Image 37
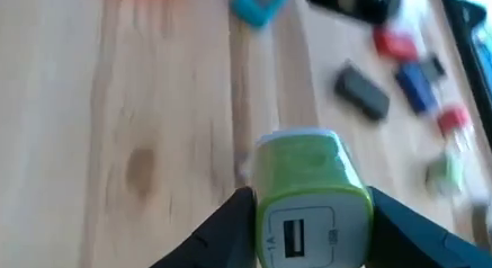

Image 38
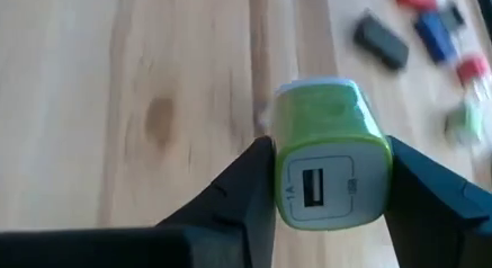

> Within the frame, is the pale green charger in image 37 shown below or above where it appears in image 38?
Below
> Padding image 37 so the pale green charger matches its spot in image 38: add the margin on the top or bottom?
Bottom
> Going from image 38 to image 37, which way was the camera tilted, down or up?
Up
